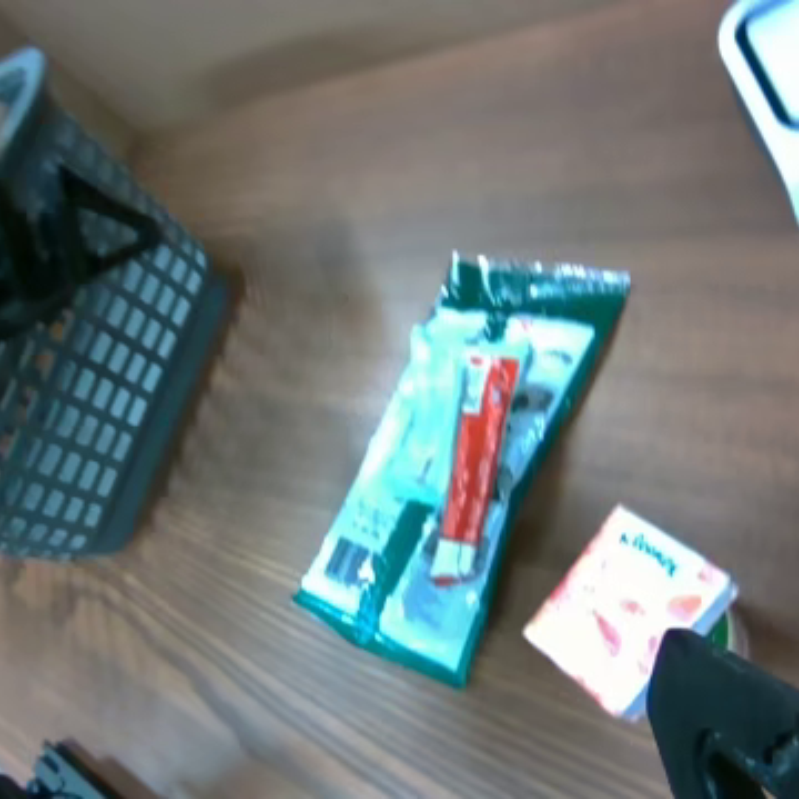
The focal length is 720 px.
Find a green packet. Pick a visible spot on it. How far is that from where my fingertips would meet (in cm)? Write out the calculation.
Where the fingertips would meet: pixel (301, 662), depth ≈ 9.5 cm
Green packet: pixel (529, 309), depth ≈ 51.3 cm
Forward = object depth − fingertip depth = 51.3 − 9.5 = 41.8 cm
Right of the fingertips ≈ 16.1 cm
Down from the fingertips ≈ -9.8 cm
Total distance = √(forward² + right² + down²) = √(41.8² + 16.1² + (-9.8)²) = 45.9 cm
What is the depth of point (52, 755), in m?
0.62
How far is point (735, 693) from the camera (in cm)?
7.7
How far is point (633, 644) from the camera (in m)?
0.29
